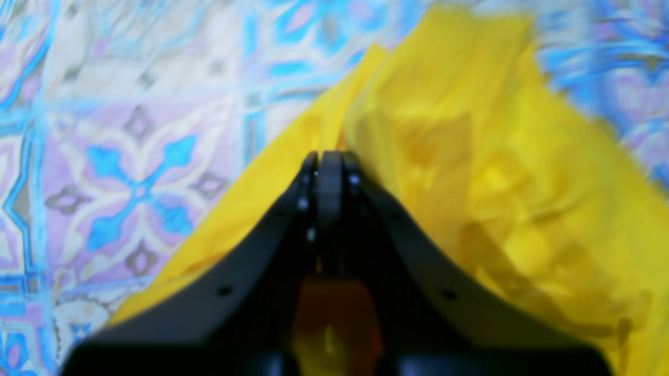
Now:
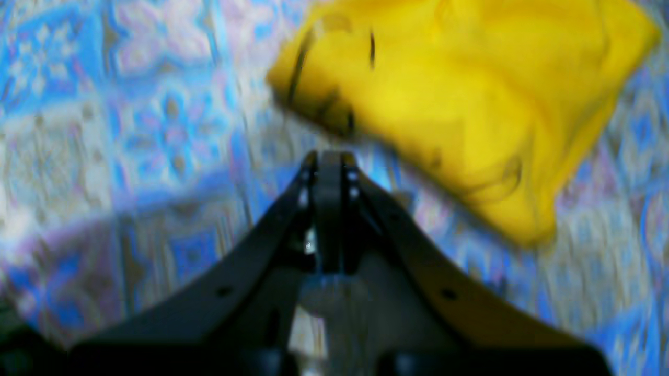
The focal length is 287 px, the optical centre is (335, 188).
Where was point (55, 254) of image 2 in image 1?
out of view
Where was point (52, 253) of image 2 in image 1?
out of view
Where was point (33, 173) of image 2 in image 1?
out of view
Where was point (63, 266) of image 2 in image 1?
out of view
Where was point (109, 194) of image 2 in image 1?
out of view
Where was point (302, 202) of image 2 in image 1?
on the gripper
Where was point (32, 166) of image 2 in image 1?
out of view
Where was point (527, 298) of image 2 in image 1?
out of view
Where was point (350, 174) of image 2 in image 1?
on the gripper
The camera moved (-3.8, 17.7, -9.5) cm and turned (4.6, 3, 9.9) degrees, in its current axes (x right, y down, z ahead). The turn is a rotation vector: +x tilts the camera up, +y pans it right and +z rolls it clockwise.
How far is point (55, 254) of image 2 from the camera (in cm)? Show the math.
Same point in image 1: out of view, so can't triangulate
Depth: about 16.5 cm
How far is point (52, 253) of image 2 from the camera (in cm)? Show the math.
Same point in image 1: out of view, so can't triangulate
Depth: about 16.5 cm
